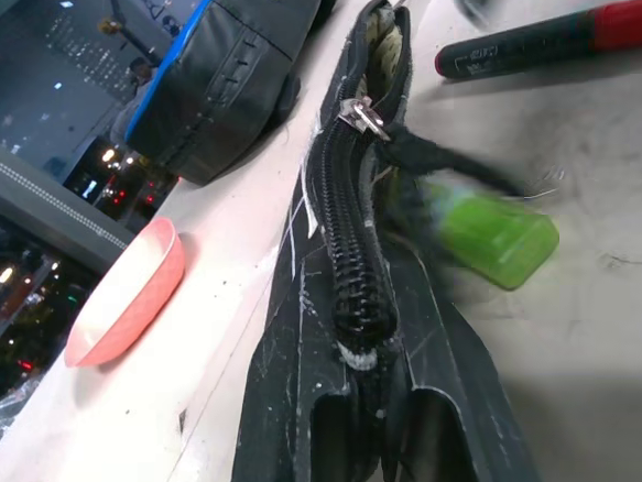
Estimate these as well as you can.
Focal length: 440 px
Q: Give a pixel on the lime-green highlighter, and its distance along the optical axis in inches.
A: (494, 229), 5.5 in
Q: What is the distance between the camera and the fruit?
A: not found
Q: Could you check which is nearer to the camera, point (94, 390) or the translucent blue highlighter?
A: no translucent blue highlighter in view
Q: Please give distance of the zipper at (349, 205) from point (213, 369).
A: 7.9 in
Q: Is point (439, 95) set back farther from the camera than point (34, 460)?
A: no
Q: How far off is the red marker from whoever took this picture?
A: 7.5 in
